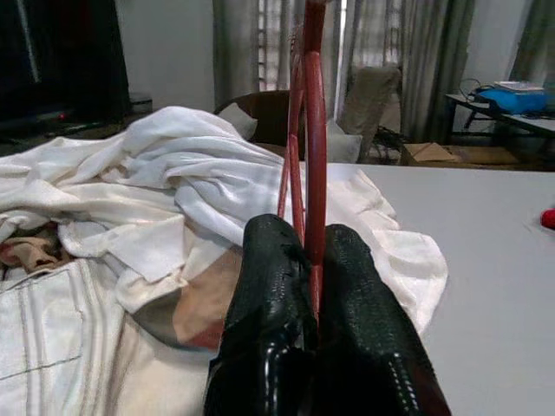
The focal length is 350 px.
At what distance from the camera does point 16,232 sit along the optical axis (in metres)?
0.31

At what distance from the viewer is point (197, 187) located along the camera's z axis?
1.033ft

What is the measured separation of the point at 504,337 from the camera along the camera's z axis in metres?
0.28

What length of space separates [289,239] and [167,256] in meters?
0.22

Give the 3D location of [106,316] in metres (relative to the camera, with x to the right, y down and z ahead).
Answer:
(-0.114, 0.073, 0.233)

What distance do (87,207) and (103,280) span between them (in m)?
0.09

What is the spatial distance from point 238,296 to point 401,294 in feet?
0.84

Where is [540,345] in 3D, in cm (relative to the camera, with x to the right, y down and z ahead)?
(20.5, 10.9, 27.8)

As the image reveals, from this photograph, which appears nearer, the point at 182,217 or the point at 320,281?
the point at 320,281

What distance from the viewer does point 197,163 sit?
12.51 inches

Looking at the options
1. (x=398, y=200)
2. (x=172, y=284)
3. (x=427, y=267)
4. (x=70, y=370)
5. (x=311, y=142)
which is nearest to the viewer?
(x=311, y=142)

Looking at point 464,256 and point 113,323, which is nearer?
point 113,323

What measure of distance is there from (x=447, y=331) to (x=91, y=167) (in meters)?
0.37

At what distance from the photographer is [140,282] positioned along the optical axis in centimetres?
25.8

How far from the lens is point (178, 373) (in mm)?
227

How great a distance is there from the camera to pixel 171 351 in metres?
0.24

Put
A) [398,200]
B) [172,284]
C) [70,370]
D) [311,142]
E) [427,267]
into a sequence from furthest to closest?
[398,200]
[427,267]
[172,284]
[70,370]
[311,142]

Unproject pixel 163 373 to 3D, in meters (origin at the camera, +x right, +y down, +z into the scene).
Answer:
(-0.074, 0.108, 0.225)

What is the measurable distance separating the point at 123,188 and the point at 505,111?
58.95 inches

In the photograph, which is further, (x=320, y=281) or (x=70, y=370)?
(x=70, y=370)

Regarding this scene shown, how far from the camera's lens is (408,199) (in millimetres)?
554

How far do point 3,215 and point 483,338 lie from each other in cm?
42.2

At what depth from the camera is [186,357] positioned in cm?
23.8
